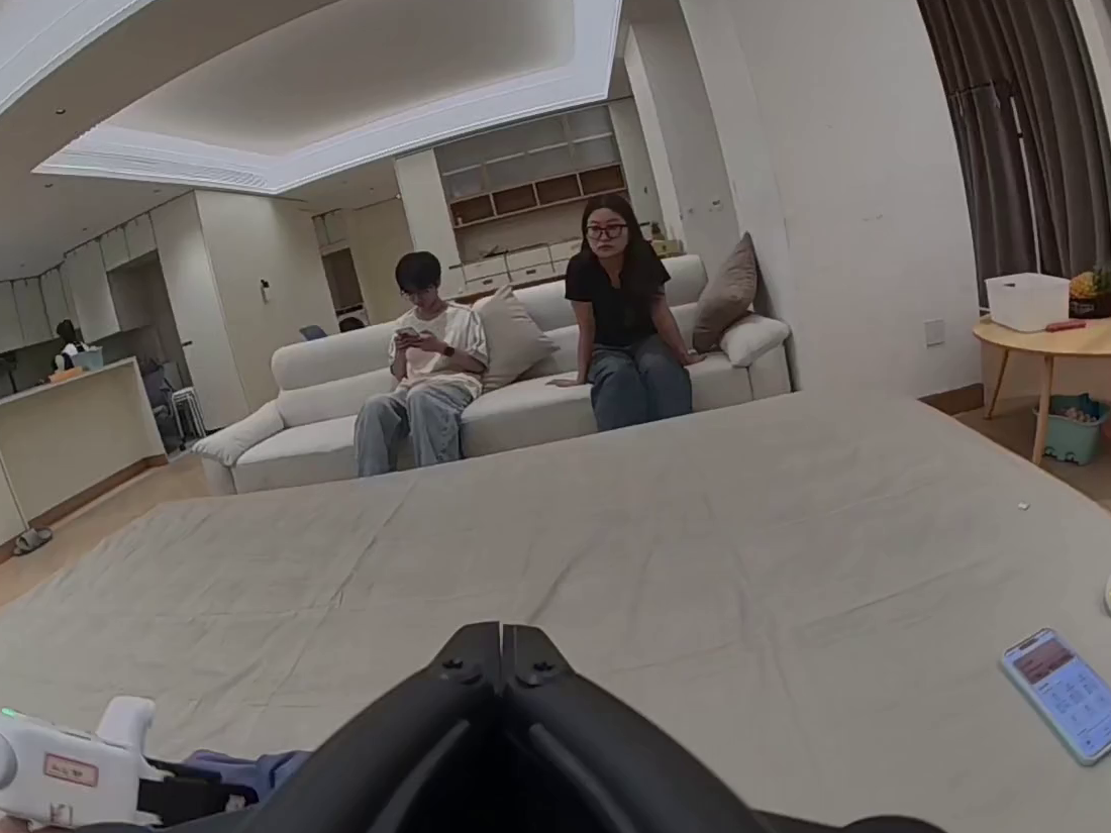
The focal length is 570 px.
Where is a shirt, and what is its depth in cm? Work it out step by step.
Position in the image: (626, 322)
Endpoints: (566, 294), (651, 301)
Size in the image = √((651 - 566)² + (301 - 294)²) = 85 px
Actual size ≈ 33.1 cm
Depth = focal length × actual size / size in the image = 570 × 33.1 / 85 = 222.0 cm
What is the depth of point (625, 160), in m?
5.41
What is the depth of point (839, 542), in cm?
61.4
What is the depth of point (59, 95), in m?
2.10
